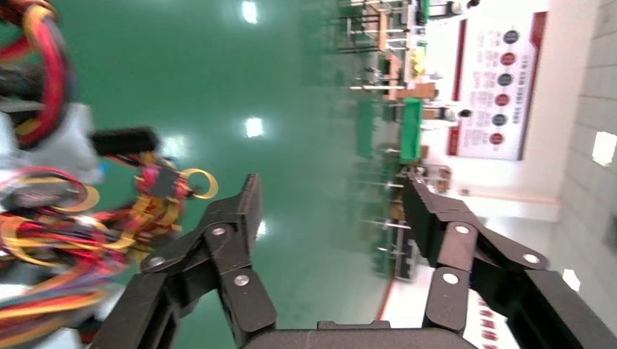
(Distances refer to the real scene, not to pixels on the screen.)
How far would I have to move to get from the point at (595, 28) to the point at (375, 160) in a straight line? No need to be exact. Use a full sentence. The vector from the point at (595, 28) to the point at (375, 160) has a length of 568 cm.
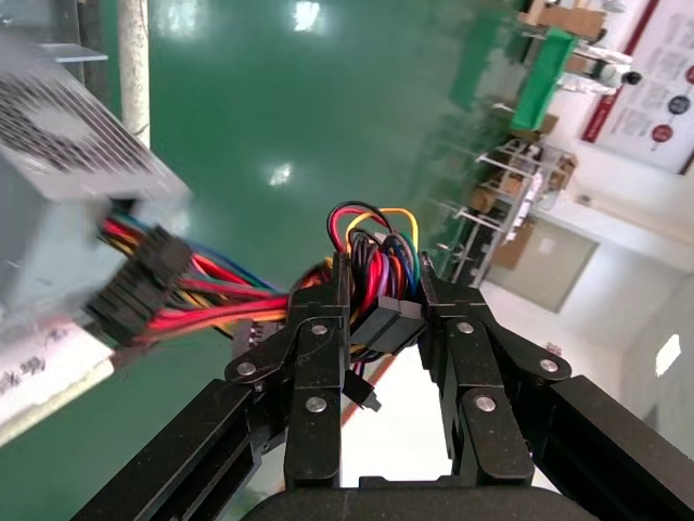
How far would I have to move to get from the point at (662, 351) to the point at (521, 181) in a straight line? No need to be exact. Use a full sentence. The vector from the point at (662, 351) to the point at (521, 181) has a length of 363 cm.
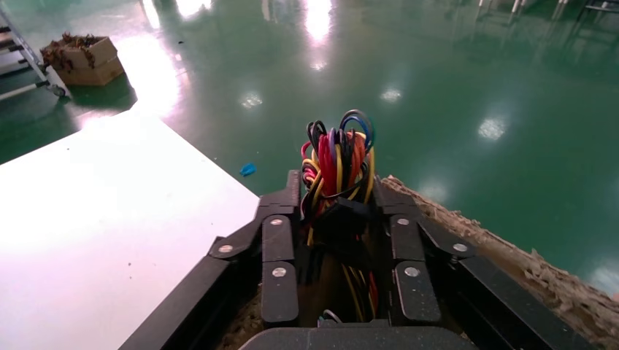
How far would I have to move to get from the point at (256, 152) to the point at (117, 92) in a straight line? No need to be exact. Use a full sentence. The vector from the point at (256, 152) to the point at (117, 92) has a length of 129 cm.
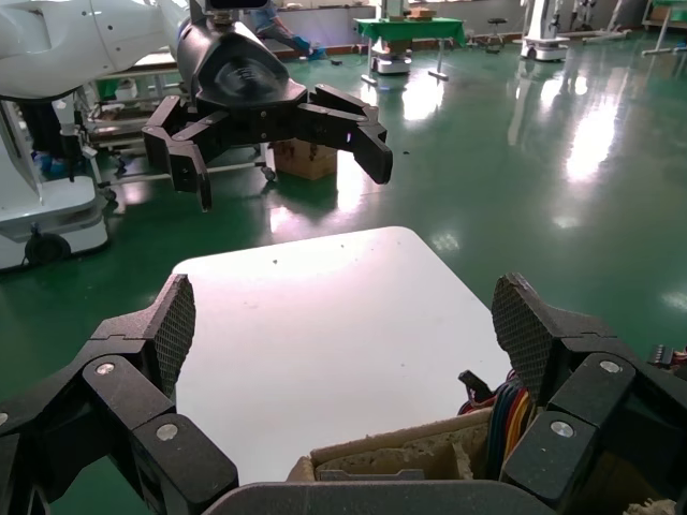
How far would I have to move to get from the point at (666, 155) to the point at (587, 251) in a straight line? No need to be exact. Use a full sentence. The vector from the point at (666, 155) to the point at (587, 251) has a length of 171 cm.
